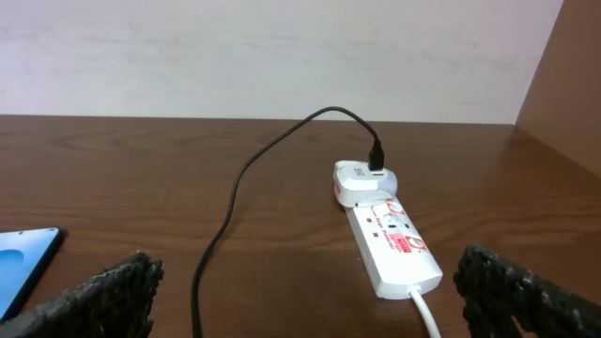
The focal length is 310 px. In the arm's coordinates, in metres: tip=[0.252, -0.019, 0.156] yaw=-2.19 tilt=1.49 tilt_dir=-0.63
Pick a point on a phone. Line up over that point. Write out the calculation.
Phone: at (28, 245)
Where the gripper would land: below the image
Error right in the image ≈ -0.259 m
Error up in the image ≈ 0.157 m
Image right, in the arm's axes = (cos(yaw), sin(yaw)) = (cos(-2.19), sin(-2.19)) = (-0.580, -0.814)
Image up, in the arm's axes = (-sin(yaw), cos(yaw)) = (0.814, -0.580)
Move = error right * image right + error up * image up = -0.259 * (-0.580, -0.814) + 0.157 * (0.814, -0.580) = (0.278, 0.120) m
New position = tip + move = (0.252, -0.019) + (0.278, 0.120) = (0.530, 0.101) m
Distance to move = sqrt(0.278^2 + 0.120^2) = 0.303 m
Lined up before moving (within 0.02 m)? 0.303 >= 0.02, so no
